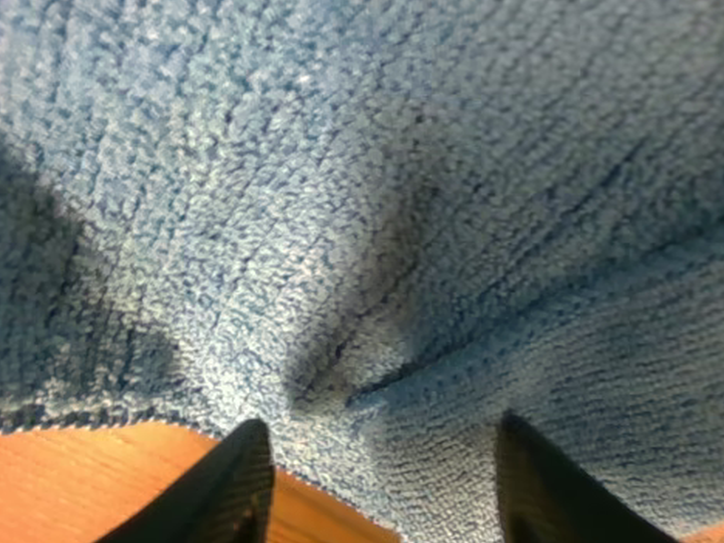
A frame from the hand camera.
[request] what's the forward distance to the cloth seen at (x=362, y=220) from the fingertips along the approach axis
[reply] 8 millimeters
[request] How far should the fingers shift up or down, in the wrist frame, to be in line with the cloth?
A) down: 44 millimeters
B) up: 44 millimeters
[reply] B)
